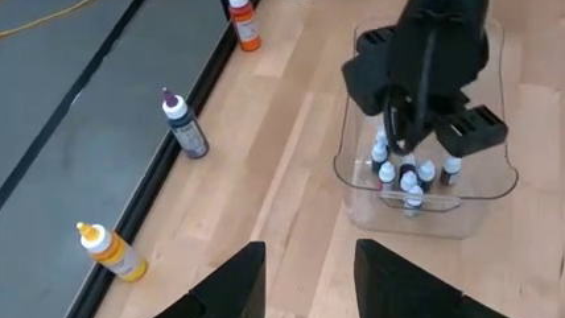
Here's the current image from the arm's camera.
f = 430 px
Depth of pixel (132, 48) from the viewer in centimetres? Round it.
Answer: The depth at pixel (132, 48) is 229 centimeters.
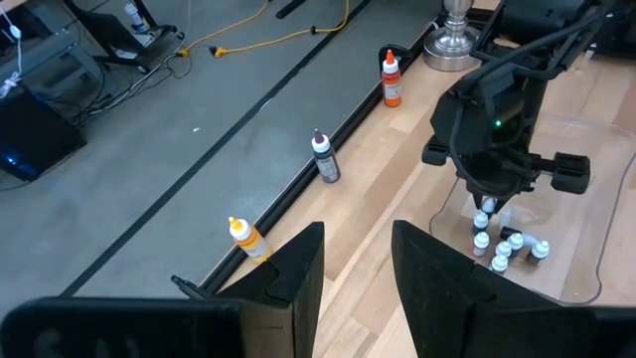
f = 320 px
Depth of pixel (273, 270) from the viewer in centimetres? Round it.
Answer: The depth at pixel (273, 270) is 7 centimeters.
